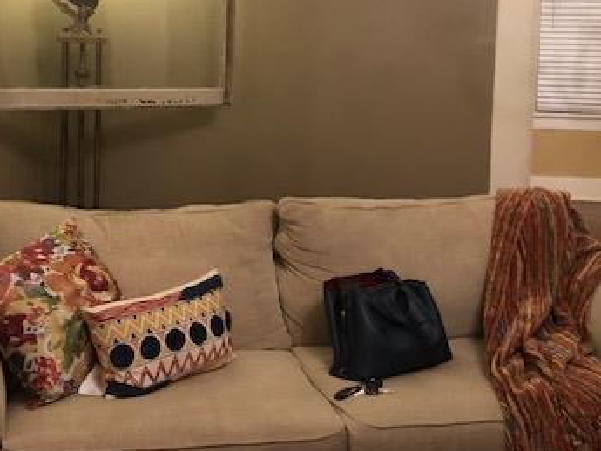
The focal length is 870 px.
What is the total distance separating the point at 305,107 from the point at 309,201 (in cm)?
60

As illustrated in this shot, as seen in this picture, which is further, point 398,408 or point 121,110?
point 121,110

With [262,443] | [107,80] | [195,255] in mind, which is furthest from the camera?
[107,80]

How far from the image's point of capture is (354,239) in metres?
2.62

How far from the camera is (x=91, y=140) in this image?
10.4 ft

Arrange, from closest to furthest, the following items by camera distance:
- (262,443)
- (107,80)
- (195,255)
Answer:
(262,443) → (195,255) → (107,80)

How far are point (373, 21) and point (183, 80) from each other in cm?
73

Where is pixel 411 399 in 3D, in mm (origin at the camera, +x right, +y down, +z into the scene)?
(268, 422, 2196)

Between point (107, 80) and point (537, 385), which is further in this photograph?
point (107, 80)

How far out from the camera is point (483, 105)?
126 inches

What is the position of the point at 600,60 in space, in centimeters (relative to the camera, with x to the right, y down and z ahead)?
(232, -130, 693)

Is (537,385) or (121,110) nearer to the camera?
(537,385)

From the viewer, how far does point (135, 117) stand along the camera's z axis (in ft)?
10.4

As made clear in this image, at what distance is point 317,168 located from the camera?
3236mm

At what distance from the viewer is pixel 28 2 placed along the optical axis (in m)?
2.75

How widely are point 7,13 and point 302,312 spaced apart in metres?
1.30

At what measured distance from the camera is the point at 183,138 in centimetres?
320

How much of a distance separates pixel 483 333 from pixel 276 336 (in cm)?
61

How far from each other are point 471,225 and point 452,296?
0.24m

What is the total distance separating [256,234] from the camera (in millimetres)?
2641

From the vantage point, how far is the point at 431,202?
2.79 metres

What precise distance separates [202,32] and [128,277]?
3.34 ft

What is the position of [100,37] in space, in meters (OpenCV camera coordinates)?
(-0.70, -0.66, 2.95)
